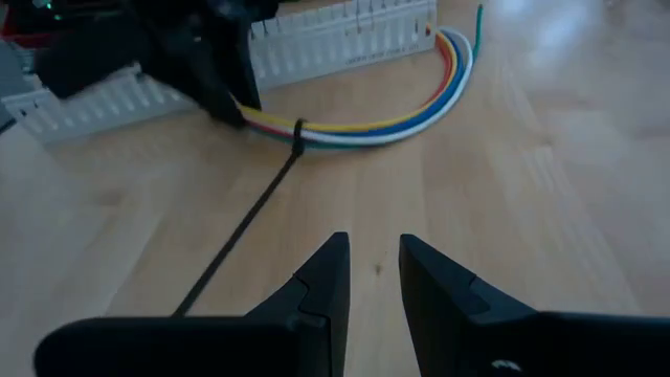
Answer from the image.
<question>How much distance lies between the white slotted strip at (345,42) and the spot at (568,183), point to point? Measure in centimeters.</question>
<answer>22.7</answer>
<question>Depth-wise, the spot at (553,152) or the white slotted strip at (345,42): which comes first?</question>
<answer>spot at (553,152)</answer>
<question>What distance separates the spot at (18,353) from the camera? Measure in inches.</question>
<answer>6.8</answer>
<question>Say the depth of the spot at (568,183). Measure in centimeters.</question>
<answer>20.8</answer>
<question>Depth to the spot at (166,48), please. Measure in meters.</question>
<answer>0.214</answer>
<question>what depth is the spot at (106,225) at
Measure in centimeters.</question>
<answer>23.6</answer>
